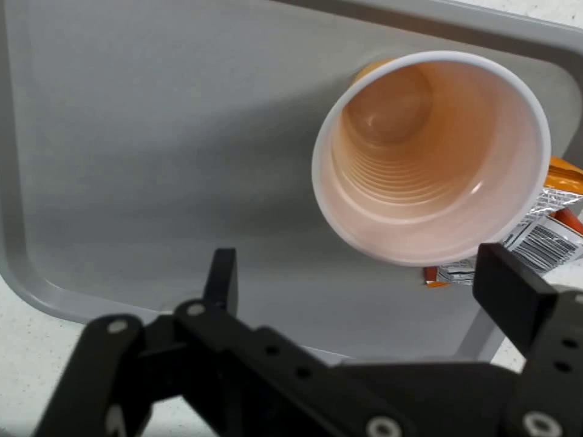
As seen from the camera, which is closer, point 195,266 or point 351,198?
point 351,198

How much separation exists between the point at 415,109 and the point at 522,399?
0.778ft

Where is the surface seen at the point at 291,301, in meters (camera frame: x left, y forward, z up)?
(0.000, 0.372, -0.070)

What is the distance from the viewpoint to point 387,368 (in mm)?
93

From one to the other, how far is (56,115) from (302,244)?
0.667 ft

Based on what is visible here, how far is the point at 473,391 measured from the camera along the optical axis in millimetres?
87

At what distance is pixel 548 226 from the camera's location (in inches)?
10.67

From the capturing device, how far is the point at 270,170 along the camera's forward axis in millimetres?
317

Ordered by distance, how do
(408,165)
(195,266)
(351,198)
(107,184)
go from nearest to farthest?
(351,198) < (408,165) < (107,184) < (195,266)

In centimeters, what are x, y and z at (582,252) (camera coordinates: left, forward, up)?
(-16.8, 26.4, -2.0)

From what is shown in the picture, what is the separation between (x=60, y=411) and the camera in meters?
0.078

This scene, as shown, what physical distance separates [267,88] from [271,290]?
16.5cm

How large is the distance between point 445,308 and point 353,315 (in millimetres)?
73

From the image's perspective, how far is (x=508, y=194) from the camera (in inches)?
7.81

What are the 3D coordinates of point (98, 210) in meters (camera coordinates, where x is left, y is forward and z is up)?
(0.153, 0.346, 0.006)

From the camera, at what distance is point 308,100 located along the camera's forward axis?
0.292 meters

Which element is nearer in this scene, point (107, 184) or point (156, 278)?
point (107, 184)

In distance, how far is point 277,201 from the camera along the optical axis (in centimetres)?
32.8

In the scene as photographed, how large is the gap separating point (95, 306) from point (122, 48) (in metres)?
0.223

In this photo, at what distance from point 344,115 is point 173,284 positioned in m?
0.203

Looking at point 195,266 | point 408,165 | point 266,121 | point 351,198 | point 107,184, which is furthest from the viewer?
point 195,266

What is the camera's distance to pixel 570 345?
92 millimetres

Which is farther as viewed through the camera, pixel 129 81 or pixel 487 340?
pixel 487 340
